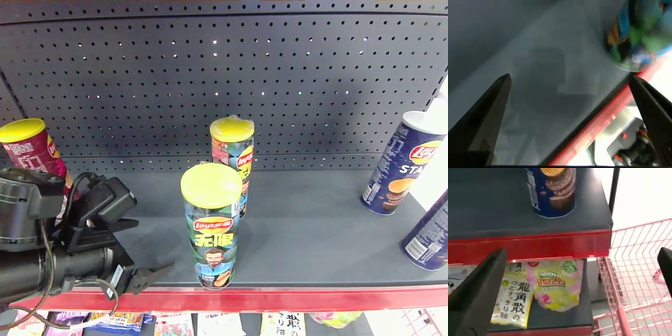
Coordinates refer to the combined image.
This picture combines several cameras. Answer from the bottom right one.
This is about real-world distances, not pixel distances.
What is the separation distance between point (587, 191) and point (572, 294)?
1.104ft

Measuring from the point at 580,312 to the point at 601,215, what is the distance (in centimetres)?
42.3

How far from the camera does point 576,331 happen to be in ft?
1.994

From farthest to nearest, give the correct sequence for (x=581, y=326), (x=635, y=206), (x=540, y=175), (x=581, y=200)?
(x=635, y=206), (x=581, y=326), (x=581, y=200), (x=540, y=175)

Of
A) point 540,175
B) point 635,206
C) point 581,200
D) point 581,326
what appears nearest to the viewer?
point 540,175

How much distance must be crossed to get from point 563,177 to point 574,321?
0.483 meters

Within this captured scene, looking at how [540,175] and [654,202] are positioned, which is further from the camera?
[654,202]

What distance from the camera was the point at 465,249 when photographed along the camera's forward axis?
27.4 centimetres

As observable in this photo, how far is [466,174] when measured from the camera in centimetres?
39.2

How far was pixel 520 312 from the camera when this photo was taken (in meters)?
0.615

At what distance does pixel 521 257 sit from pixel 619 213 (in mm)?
1742

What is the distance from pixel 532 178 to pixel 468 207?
5.31 inches

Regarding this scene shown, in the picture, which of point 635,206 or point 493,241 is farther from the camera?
point 635,206

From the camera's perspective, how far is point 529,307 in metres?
0.632

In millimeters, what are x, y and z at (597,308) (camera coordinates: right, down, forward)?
(218, 332, 1140)

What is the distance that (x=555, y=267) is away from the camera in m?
0.526

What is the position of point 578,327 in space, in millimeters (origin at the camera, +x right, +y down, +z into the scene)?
(57, 235, 599)

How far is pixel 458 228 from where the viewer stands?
28.1 centimetres

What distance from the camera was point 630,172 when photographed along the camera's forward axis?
2.195 meters

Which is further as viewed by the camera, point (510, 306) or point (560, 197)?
point (510, 306)

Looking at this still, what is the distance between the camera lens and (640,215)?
1.827 m

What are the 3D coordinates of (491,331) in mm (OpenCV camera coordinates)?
(-212, 246, 601)

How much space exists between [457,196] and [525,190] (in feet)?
0.381
